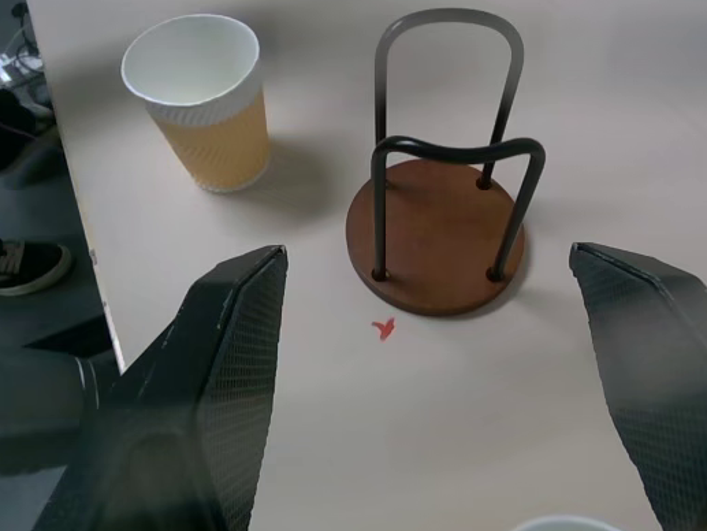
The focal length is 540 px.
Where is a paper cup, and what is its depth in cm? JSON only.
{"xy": [192, 67], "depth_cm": 32.1}
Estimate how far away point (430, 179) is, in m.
0.34
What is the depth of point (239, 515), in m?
0.07
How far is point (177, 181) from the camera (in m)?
0.35
